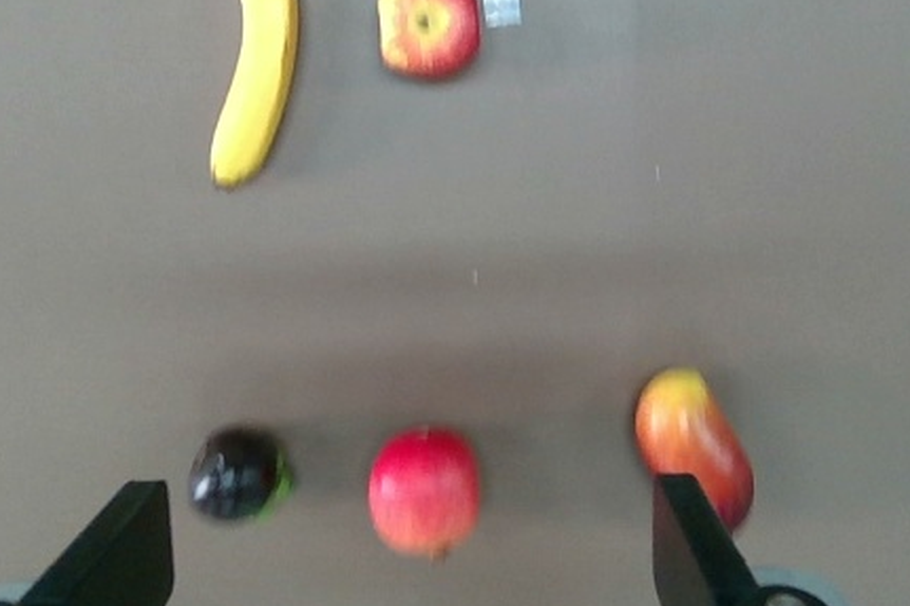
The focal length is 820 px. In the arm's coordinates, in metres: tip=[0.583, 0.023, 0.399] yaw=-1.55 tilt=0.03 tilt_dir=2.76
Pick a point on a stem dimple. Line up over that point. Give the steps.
Stem dimple: pixel (425, 26)
Spot straight below the gripper: (462, 207)
Offset right in the image ≈ -0.019 m
Offset up in the image ≈ 0.119 m
Image right, in the arm's axes = (cos(yaw), sin(yaw)) = (cos(-1.55), sin(-1.55)) = (0.021, -1.000)
Image up, in the arm's axes = (-sin(yaw), cos(yaw)) = (1.000, 0.021)
Move = offset right · image right + offset up · image up = -0.019 · (0.021, -1.000) + 0.119 · (1.000, 0.021) = (0.119, 0.021) m
New position = tip + move = (0.583, 0.023) + (0.119, 0.021) = (0.702, 0.044) m
Length of the move = √(0.119² + 0.021²) = 0.121 m
Lined up already (within 0.02 m)? 0.121 ≥ 0.02, so no
